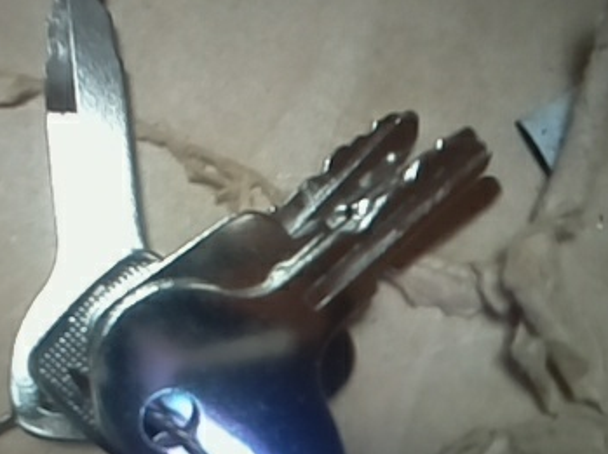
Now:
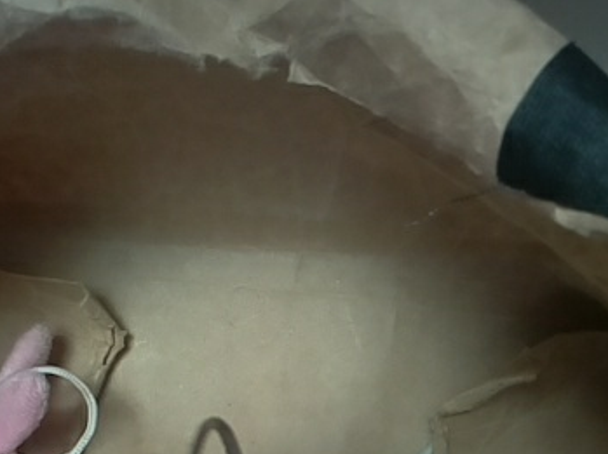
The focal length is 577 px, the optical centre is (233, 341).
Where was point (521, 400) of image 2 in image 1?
out of view
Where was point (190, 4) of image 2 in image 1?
out of view
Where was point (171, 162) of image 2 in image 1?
out of view
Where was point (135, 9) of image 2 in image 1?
out of view
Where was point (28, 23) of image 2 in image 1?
out of view
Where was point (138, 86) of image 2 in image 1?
out of view
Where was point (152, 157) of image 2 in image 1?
out of view
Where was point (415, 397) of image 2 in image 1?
out of view
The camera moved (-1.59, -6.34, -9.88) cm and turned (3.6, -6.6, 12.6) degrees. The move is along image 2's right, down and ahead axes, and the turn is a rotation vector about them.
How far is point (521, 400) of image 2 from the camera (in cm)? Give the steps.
Same point in image 1: out of view, so can't triangulate
Depth by eye ≈ 15.6 cm
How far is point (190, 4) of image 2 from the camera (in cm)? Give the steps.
Same point in image 1: out of view, so can't triangulate
Depth by eye ≈ 8.5 cm
